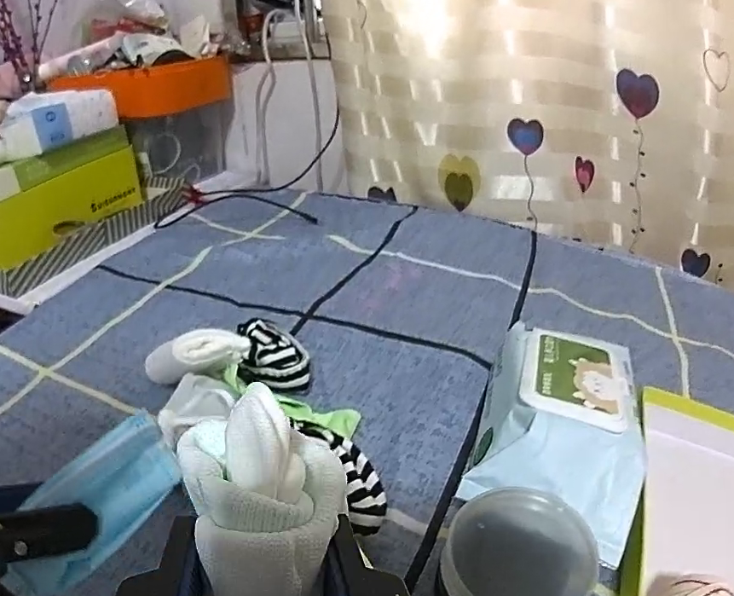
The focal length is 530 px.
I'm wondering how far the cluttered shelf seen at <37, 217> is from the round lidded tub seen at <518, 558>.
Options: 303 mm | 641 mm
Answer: 641 mm
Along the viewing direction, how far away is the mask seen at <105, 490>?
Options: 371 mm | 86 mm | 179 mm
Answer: 179 mm
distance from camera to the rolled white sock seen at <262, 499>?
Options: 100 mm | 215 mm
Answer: 100 mm
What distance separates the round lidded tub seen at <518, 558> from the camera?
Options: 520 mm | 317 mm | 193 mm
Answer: 193 mm
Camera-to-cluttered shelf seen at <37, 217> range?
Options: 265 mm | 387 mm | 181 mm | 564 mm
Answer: 564 mm
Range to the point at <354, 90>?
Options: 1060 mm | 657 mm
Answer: 657 mm
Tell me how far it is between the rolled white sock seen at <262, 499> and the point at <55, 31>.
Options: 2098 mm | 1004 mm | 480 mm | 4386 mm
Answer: 1004 mm
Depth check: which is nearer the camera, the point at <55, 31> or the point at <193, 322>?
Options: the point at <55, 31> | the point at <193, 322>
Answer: the point at <193, 322>
